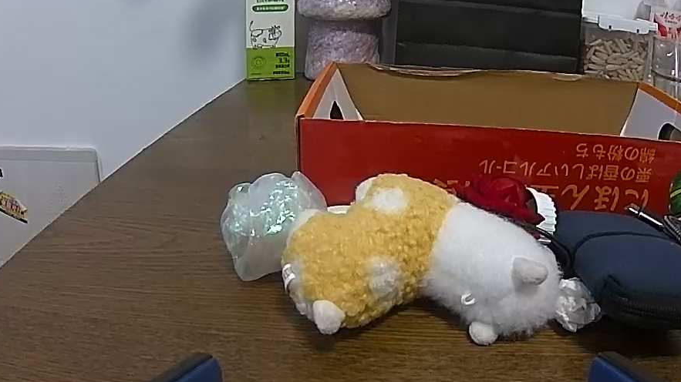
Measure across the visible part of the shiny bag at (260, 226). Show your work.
Physical size ~ 5.9 cm
Edges: (224, 240), (325, 203)
Apparent size = sqrt((325 - 224)**2 + (240 - 203)**2) = 108 px
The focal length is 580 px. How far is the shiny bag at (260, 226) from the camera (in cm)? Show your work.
Depth = focal length * physical size / apparent size = 580 * 5.9 / 108 = 31.7 cm
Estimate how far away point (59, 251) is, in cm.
33.8
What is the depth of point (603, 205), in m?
0.390
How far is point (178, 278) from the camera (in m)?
0.321
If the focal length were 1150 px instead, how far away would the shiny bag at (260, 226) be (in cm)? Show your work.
Depth = focal length * physical size / apparent size = 1150 * 5.9 / 108 = 62.8 cm
